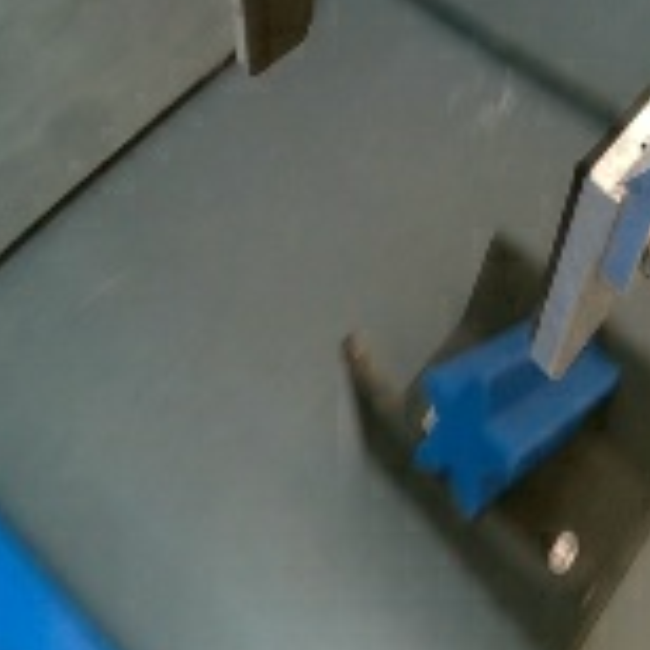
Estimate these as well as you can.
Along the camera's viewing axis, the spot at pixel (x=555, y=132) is 41.1 centimeters out.
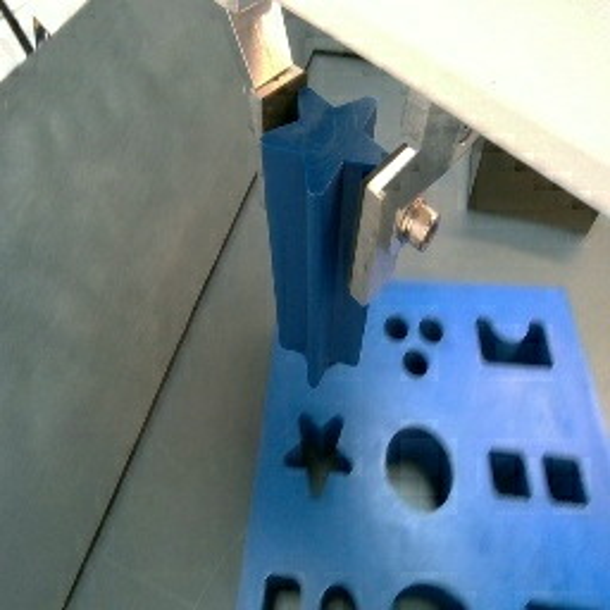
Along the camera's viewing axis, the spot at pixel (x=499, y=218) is 40.5 centimeters out.
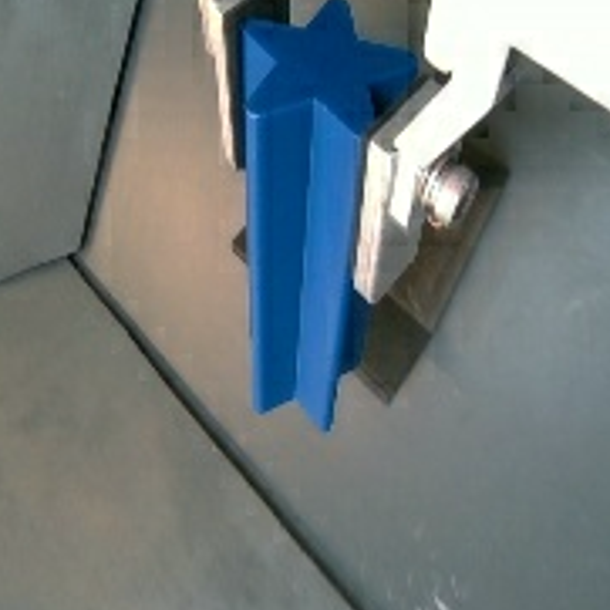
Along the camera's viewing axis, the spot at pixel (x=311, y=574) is 35.4 centimeters out.
